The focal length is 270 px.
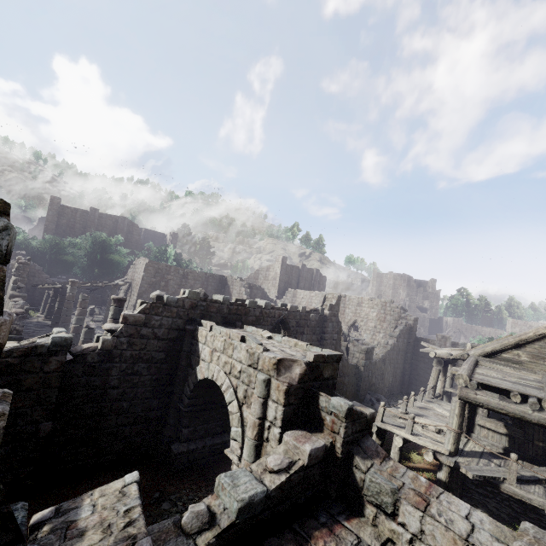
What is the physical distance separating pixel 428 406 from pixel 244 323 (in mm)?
10543

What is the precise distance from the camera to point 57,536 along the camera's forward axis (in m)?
3.50

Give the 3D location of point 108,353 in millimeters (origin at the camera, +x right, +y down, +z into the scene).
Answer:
(-5235, 2570, 8703)

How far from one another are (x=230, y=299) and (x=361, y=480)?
28.7 m

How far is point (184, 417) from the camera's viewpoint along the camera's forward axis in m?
9.60

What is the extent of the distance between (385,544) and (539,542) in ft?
7.83

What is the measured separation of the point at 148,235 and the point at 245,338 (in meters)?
56.6

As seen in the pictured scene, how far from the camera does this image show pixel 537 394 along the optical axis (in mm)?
8438

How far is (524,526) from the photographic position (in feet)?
14.5

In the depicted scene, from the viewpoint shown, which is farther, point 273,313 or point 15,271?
point 15,271

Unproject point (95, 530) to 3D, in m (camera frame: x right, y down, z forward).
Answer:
(-2.27, 3.29, 3.50)

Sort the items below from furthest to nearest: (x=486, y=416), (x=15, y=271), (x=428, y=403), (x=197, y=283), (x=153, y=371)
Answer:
(x=197, y=283), (x=15, y=271), (x=428, y=403), (x=486, y=416), (x=153, y=371)

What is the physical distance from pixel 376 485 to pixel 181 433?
22.3ft

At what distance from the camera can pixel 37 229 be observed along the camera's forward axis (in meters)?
73.6

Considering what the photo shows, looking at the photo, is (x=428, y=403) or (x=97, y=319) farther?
(x=97, y=319)

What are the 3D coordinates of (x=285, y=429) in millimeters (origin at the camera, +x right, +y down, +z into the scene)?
(292, 3696, 6445)

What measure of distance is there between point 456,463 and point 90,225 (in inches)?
2022

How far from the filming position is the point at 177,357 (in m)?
10.3

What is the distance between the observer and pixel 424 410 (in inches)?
525

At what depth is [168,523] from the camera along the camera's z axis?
4488 millimetres

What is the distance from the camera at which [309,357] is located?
7062 millimetres

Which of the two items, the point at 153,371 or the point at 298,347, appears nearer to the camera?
the point at 298,347

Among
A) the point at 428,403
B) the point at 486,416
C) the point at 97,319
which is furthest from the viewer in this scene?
the point at 97,319
